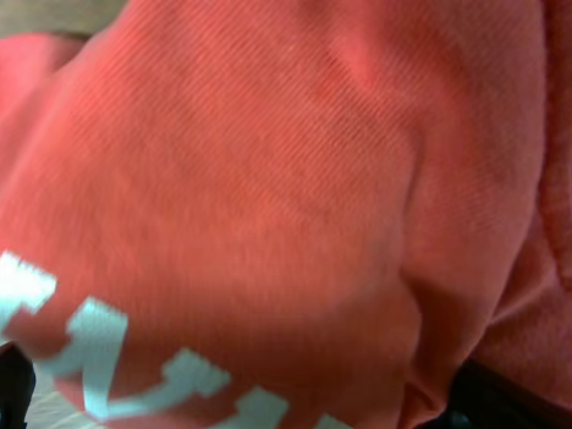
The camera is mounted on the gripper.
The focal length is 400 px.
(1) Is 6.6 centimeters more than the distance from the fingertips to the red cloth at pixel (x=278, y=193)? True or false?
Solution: true
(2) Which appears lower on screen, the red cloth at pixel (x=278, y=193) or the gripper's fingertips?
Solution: the gripper's fingertips
